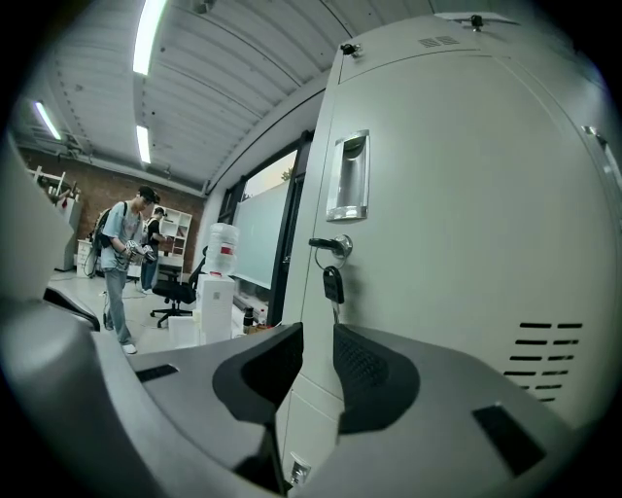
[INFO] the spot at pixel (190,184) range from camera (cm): 340.9
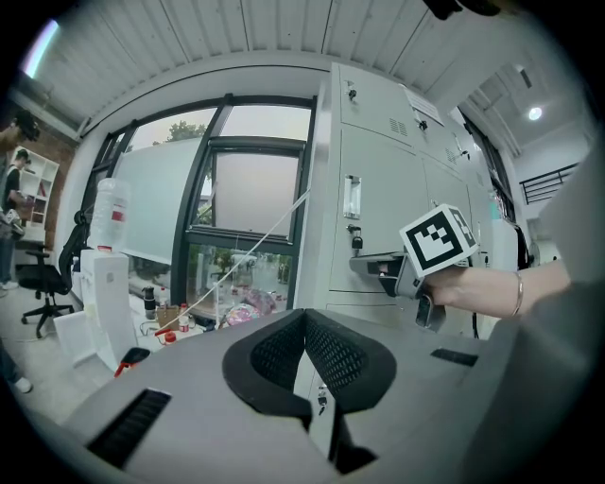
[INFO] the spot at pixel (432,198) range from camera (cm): 35.6
